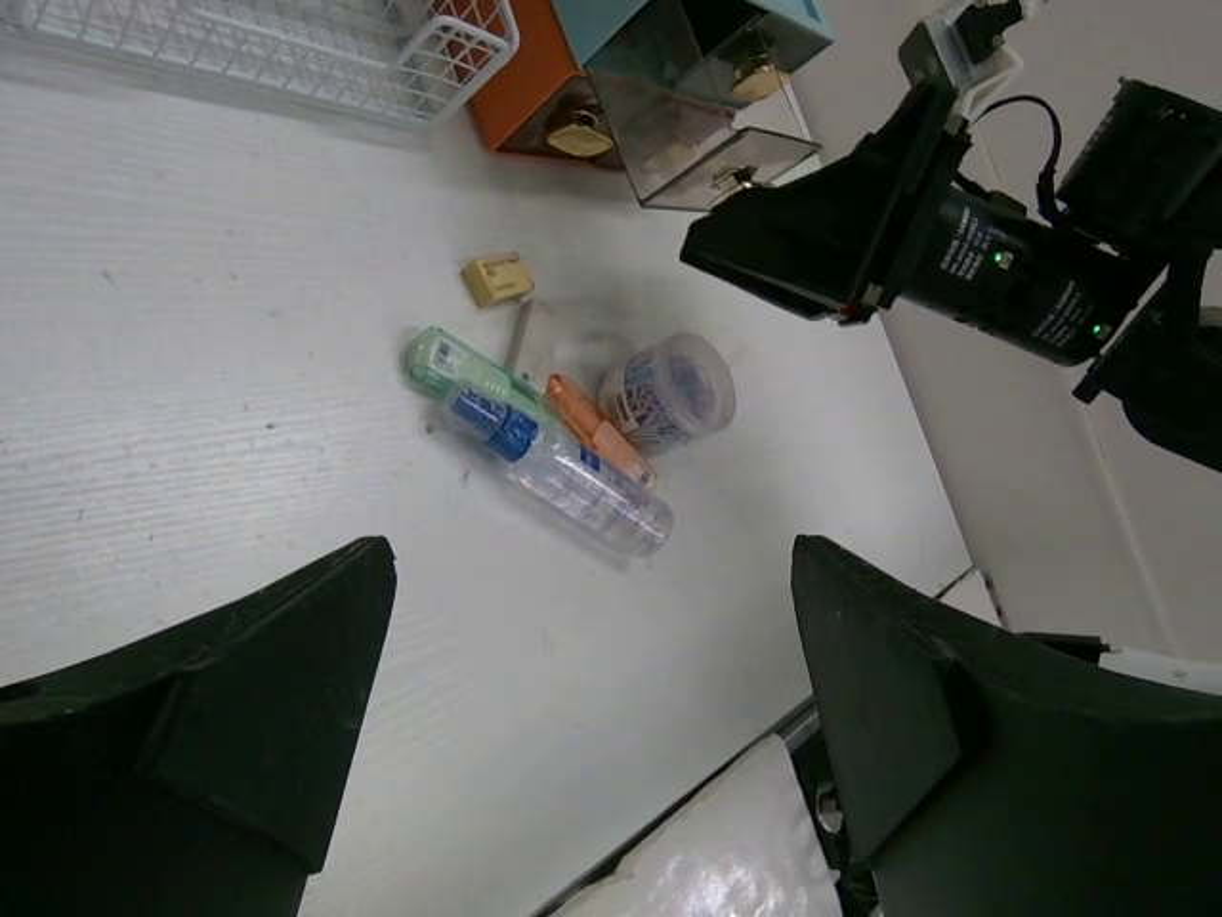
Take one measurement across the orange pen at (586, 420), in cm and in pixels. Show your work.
Physical size ≈ 7.8 cm
Edge pixels: (549, 380), (647, 488)
Size in pixels = sqrt((647 - 549)^2 + (488 - 380)^2) = 146 px
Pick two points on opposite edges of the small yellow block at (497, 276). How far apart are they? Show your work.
Physical size ≈ 2.6 cm
Edge pixels: (493, 256), (503, 303)
Size in pixels = sqrt((503 - 493)^2 + (303 - 256)^2) = 48 px
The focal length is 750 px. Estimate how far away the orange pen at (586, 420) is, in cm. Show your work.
Depth = focal length * physical size / size in pixels = 750 * 7.8 / 146 = 40.1 cm
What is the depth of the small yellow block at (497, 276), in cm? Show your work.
Depth = focal length * physical size / size in pixels = 750 * 2.6 / 48 = 40.6 cm
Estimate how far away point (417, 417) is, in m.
0.334
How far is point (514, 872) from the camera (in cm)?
30.0
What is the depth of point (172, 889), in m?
0.078
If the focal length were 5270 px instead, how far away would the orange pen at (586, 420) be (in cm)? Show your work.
Depth = focal length * physical size / size in pixels = 5270 * 7.8 / 146 = 281.5 cm
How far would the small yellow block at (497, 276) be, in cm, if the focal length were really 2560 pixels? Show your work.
Depth = focal length * physical size / size in pixels = 2560 * 2.6 / 48 = 138.7 cm
